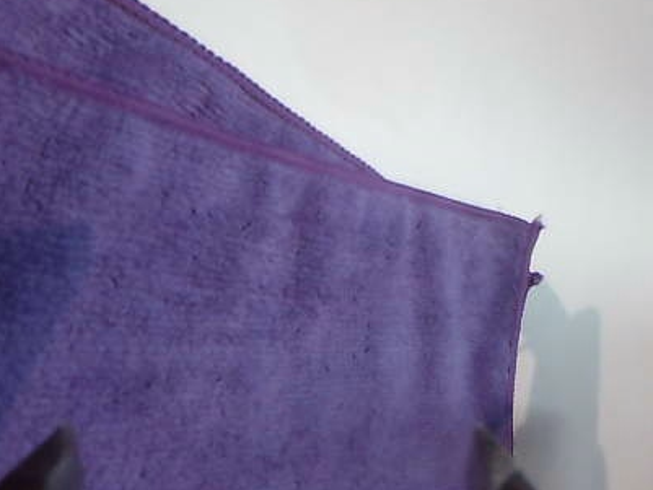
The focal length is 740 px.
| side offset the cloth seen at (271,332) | Left 1.4 cm |
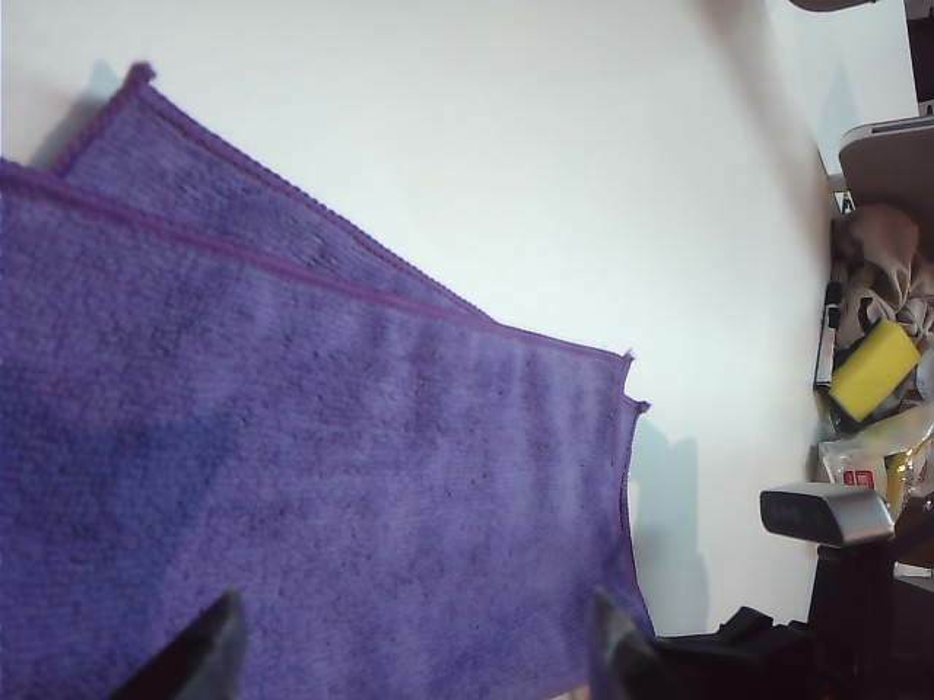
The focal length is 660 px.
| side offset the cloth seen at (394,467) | Left 1.9 cm |
